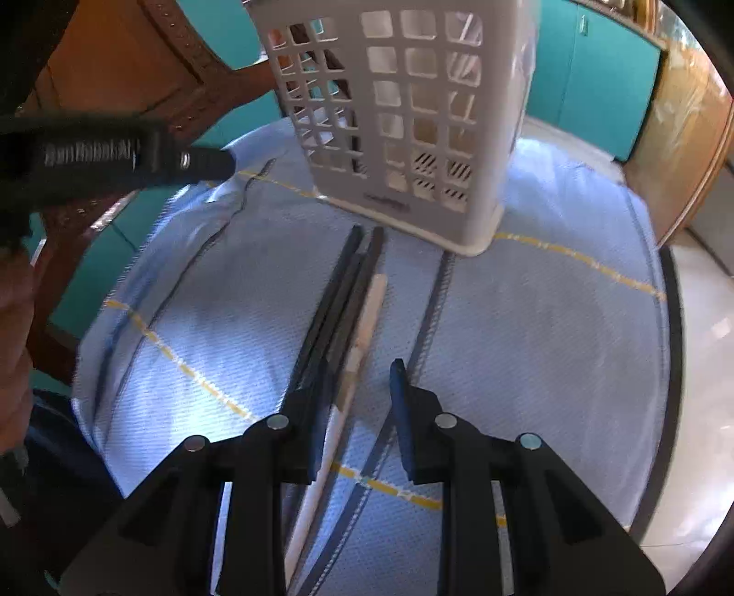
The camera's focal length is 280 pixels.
- Guess how far the white perforated plastic utensil basket at (404, 106) is from the lens.
A) 11.1in
B) 6.6in
C) 3.9in
D) 18.8in
- C
- I'd like the distance from the camera to point (497, 98).
A) 4.2in
B) 2.9in
- B
- In this picture, how far from the camera is the pale wooden chopstick at (363, 330)?
A) 5.5in
B) 8.6in
- A
- how far away is point (352, 172) from the camera in this shot
A) 21.4in
B) 6.2in
C) 11.5in
D) 3.3in
- B
- What's the distance to point (460, 304) from the camera position?
A) 2.9in
B) 10.9in
C) 5.6in
D) 1.5in
- C
- Need depth of point (416, 333) from the camera.
A) 9.1in
B) 5.5in
- B
